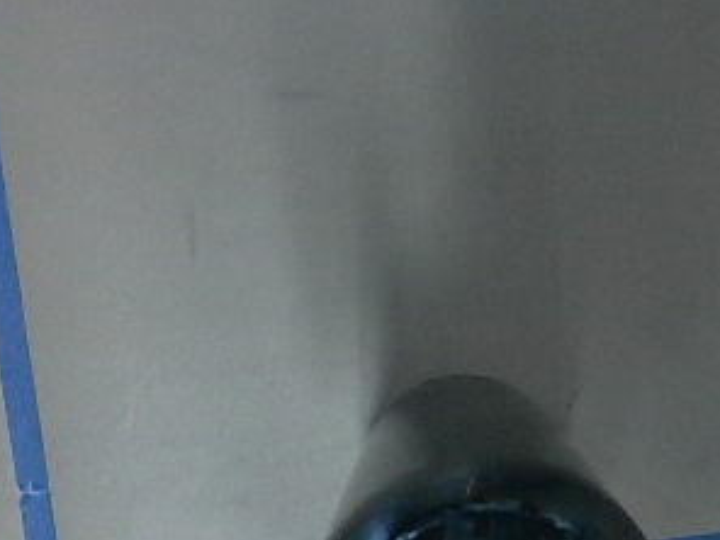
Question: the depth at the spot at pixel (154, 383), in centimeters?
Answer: About 35.8cm

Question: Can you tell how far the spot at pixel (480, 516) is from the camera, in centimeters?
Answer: About 19.6cm

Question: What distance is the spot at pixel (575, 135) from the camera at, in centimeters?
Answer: About 34.6cm

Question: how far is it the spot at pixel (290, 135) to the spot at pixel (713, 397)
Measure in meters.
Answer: About 0.155m

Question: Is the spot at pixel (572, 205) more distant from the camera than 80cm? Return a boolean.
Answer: False

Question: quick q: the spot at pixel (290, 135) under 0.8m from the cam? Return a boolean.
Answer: True

